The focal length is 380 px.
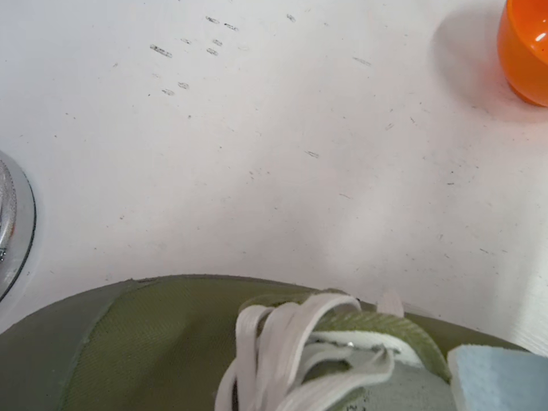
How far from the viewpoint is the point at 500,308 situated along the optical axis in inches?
9.71

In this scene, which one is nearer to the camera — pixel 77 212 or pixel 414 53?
pixel 77 212

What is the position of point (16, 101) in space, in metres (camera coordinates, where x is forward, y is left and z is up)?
(0.311, 0.204, 0.077)

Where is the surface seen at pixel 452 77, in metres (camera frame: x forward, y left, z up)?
(0.319, -0.152, 0.102)

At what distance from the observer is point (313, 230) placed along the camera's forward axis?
267 millimetres

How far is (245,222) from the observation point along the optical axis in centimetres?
26.9

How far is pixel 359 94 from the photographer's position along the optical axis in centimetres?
31.2

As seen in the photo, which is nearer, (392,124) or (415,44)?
(392,124)

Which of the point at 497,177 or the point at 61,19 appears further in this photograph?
the point at 61,19

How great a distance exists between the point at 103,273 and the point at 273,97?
17.6cm

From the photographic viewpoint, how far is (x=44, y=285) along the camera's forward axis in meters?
0.255

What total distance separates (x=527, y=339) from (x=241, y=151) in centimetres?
22.4

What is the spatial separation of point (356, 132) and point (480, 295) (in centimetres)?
13.8

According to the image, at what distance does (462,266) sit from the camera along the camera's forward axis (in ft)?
0.844

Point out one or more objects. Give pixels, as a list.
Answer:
- white-laced olive green shoe (101,403)

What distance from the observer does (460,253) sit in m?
0.260

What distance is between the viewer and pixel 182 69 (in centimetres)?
32.3

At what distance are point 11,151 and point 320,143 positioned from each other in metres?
0.232
